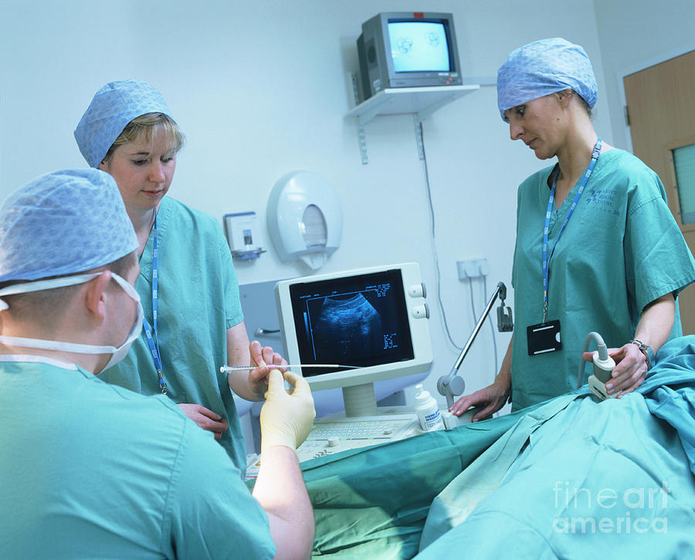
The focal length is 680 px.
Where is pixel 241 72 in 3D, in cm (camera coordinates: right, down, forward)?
(-46, -90, 294)

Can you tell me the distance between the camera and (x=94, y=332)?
33.8 inches

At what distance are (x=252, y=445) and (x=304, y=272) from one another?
786 millimetres

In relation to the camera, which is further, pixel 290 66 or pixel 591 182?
pixel 290 66

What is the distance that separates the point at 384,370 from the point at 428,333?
0.16m

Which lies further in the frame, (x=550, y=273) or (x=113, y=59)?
(x=113, y=59)

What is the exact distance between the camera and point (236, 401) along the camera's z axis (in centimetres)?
236

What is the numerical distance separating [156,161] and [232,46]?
1.67 meters

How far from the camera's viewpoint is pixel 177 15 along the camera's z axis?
284 cm

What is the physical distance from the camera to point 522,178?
353 cm

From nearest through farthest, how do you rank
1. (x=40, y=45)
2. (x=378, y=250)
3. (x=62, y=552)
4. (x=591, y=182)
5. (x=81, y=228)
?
(x=62, y=552), (x=81, y=228), (x=591, y=182), (x=40, y=45), (x=378, y=250)

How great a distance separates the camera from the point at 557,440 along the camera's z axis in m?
1.16

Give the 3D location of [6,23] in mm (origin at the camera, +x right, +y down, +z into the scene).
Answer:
(-1271, -956, 2529)

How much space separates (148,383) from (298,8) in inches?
86.4

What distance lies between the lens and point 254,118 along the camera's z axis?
2965 mm

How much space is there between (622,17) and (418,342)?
268 cm

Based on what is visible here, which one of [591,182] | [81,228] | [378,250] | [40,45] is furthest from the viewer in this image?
[378,250]

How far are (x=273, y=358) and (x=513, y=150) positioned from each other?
98.5 inches

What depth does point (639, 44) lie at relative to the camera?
3547 mm

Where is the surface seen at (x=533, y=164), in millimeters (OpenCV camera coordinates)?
(976, -602, 3553)

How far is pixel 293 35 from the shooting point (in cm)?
305

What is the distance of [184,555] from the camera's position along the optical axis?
768 mm

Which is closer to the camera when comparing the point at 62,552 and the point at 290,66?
the point at 62,552
